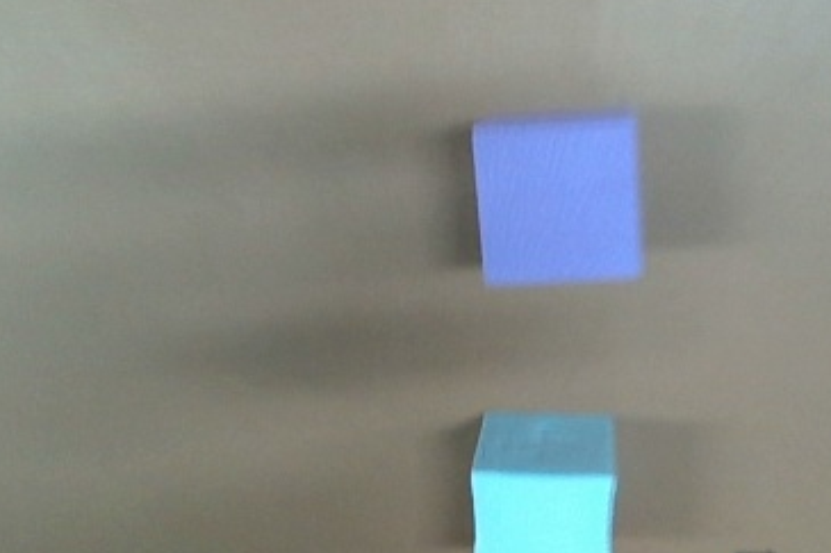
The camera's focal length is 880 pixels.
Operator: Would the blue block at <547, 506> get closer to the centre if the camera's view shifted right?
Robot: yes
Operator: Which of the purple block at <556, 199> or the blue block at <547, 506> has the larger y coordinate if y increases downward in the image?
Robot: the blue block
